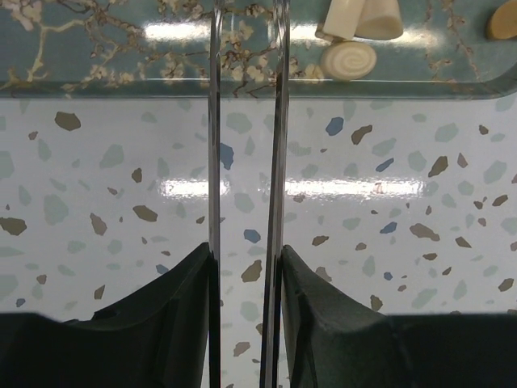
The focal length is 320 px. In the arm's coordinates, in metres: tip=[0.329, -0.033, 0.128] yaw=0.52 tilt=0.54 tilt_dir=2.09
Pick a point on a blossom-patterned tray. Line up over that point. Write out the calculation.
Blossom-patterned tray: pixel (74, 48)
Going straight down, the gripper lands at: (251, 184)
Gap right in the picture: about -0.123 m
Gap up in the picture: about 0.101 m
Picture right, in the arm's axes = (cos(yaw), sin(yaw)) = (cos(0.52), sin(0.52)) = (0.868, 0.497)
Picture up, in the arm's axes = (-sin(yaw), cos(yaw)) = (-0.497, 0.868)
Move = gap right * picture right + gap up * picture up = -0.123 * (0.868, 0.497) + 0.101 * (-0.497, 0.868) = (-0.157, 0.027) m
Goal = tip + move = (0.329, -0.033) + (-0.157, 0.027) = (0.172, -0.006) m
Length of the move = sqrt((-0.157)^2 + 0.027^2) = 0.159 m
Lined up before moving (within 0.02 m)? 0.159 >= 0.02, so no
